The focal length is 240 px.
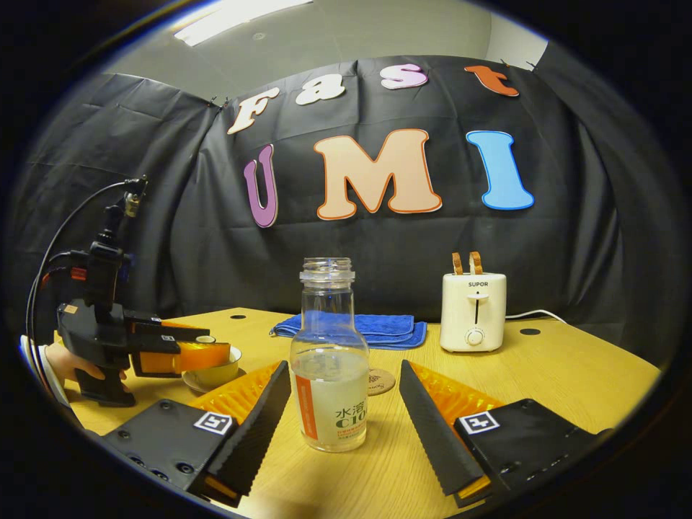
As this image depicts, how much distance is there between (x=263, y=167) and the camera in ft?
2.68

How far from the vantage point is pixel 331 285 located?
0.15 metres

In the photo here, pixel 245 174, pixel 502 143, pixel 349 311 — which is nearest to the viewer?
pixel 349 311

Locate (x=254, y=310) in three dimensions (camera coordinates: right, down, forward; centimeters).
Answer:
(-35.9, 22.4, 83.6)

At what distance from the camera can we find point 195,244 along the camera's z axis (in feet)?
3.08

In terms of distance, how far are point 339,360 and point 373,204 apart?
0.57m

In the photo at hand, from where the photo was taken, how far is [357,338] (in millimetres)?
150

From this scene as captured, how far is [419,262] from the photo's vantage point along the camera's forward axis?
596 millimetres

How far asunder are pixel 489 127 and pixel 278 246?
844 millimetres

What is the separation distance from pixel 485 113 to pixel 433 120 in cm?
19.4

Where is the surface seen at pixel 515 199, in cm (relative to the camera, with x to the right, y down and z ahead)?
(45.7, -18.9, 48.0)

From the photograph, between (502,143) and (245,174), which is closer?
(502,143)

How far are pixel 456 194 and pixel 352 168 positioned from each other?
322mm

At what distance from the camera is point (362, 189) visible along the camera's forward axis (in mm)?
651

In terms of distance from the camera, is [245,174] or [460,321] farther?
[245,174]

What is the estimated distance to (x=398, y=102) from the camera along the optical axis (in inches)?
23.98

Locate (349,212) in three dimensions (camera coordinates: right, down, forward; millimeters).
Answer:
(9, -159, 669)

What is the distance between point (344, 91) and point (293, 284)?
0.90m

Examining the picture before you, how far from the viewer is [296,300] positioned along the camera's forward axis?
30.02 inches

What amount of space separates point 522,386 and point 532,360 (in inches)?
3.83

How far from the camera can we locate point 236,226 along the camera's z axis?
34.07 inches

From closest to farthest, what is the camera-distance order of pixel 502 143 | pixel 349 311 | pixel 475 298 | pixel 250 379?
pixel 250 379 → pixel 349 311 → pixel 475 298 → pixel 502 143

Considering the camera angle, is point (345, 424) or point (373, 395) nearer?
point (345, 424)
